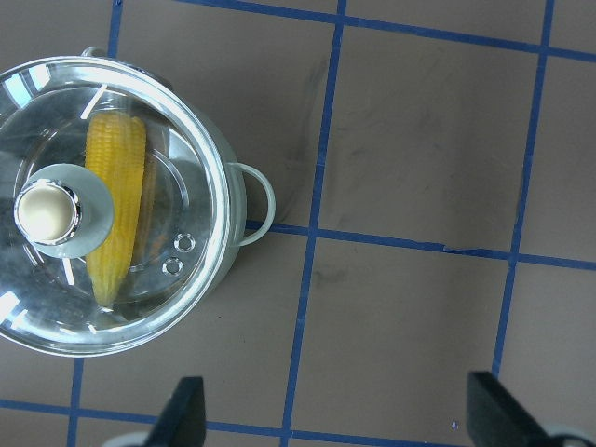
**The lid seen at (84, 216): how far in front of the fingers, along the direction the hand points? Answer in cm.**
14.3 centimeters

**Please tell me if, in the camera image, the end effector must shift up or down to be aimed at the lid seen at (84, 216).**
up

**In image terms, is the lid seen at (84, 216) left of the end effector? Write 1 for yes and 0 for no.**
1

